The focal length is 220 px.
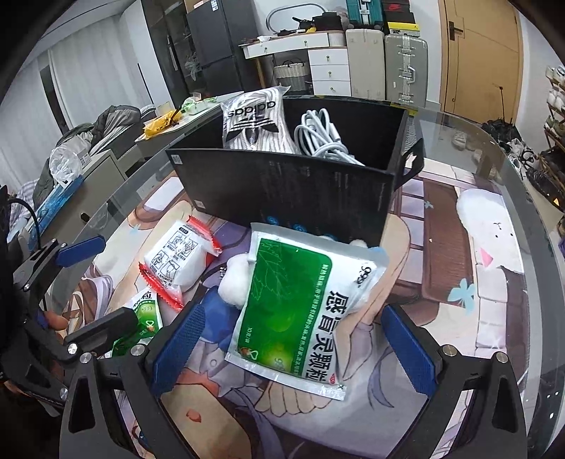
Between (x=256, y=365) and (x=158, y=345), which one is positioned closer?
(x=158, y=345)

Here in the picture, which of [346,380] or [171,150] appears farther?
[171,150]

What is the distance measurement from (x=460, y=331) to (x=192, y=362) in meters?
0.17

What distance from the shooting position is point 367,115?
161 millimetres

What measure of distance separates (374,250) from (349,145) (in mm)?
134

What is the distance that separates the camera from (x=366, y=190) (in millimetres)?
95

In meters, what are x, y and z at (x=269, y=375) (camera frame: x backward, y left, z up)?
(-0.103, 0.013, -0.073)

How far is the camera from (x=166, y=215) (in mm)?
211

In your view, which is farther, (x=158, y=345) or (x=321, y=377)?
(x=321, y=377)

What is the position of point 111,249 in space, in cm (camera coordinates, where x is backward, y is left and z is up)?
(-19.5, 22.1, -0.7)

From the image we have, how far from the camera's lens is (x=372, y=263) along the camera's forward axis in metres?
0.10

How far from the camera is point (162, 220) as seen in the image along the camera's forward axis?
0.21 meters

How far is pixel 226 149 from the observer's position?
0.390 feet

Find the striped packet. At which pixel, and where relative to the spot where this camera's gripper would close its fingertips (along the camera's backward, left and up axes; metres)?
(254, 120), offset (-0.036, 0.035, 0.144)

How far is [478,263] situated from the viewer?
12.5cm

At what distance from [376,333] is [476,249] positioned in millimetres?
116

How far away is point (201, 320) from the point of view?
0.348 ft

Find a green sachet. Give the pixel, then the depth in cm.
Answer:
(303, 311), 10.0 cm

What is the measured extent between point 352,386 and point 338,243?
7.9 cm

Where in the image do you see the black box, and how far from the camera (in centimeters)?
(282, 191), 12.3 centimeters
